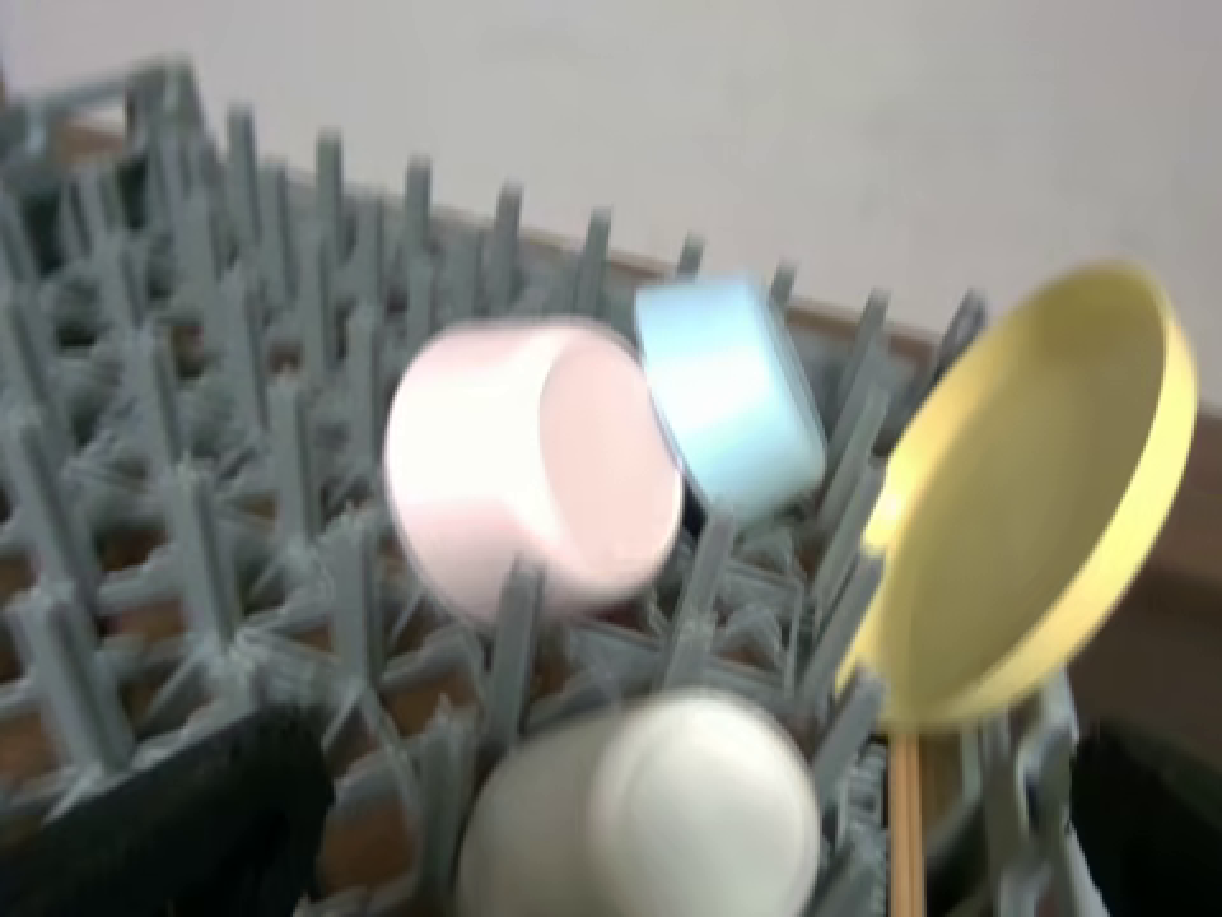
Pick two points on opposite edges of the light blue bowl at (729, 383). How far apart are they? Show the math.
Real size ≈ 9.8 cm
Opposite edges: (690, 284), (775, 511)
Size in pixels = √((775 − 690)² + (511 − 284)²) = 242 px
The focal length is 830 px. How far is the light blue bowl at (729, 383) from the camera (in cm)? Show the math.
Distance = focal length × real size ÷ size in pixels = 830 × 9.8 ÷ 242 = 33.6 cm
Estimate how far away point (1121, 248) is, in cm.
59.0
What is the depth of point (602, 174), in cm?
59.8
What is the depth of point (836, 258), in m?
0.617
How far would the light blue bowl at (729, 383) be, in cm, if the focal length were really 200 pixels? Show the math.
Distance = focal length × real size ÷ size in pixels = 200 × 9.8 ÷ 242 = 8.1 cm
